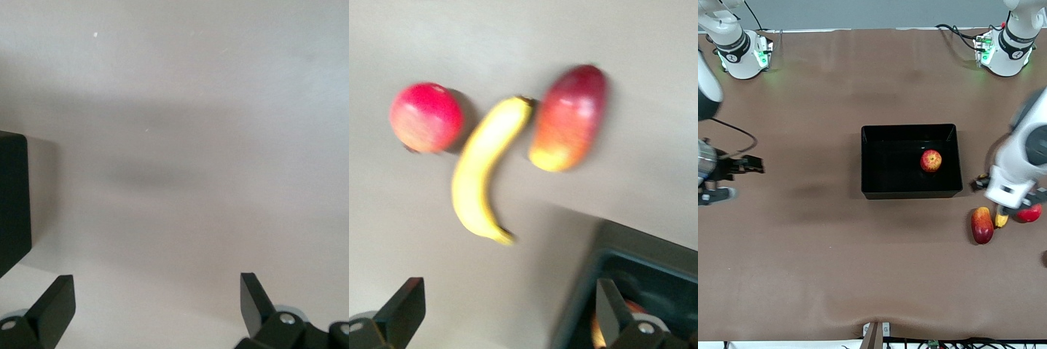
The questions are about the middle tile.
Input: What's the straight-line gap from fingertip to the banana at pixel <483, 173>?
Options: 20.8 cm | 45.5 cm | 9.5 cm | 99.4 cm
Output: 20.8 cm
